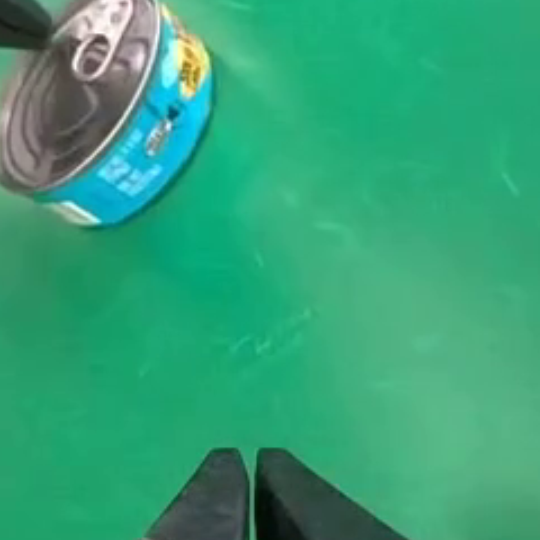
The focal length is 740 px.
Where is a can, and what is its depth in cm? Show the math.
Position in the image: (102, 115)
Edges: (31, 197), (179, 22)
Apparent size = √((179 − 31)² + (197 − 22)²) = 229 px
Physical size ≈ 7.6 cm
Depth = focal length × physical size ÷ apparent size = 740 × 7.6 ÷ 229 = 24.6 cm
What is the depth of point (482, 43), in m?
0.20
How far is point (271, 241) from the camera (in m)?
0.22
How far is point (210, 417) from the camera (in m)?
0.22
